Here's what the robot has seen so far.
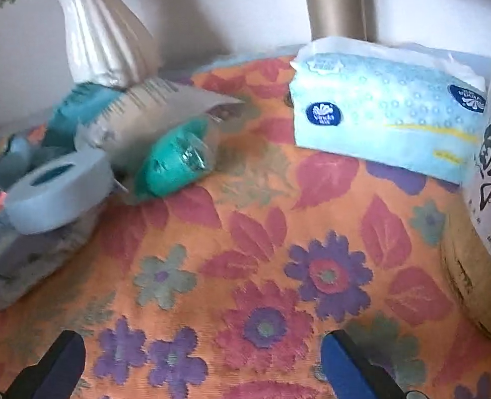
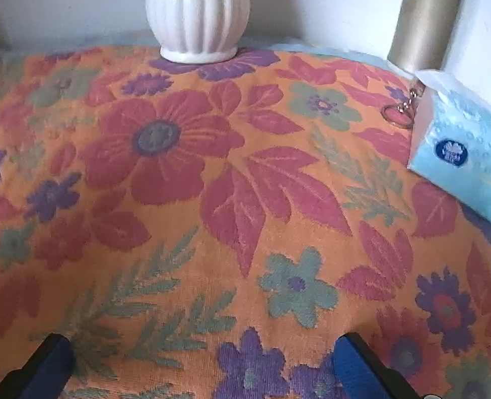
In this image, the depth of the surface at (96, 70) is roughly 24.2 cm.
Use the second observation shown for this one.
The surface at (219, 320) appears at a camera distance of 10.8 cm.
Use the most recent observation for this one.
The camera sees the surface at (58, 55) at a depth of 27.0 cm.
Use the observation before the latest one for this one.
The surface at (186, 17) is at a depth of 34.0 cm.
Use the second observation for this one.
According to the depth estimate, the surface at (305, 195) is 15.6 cm from the camera.
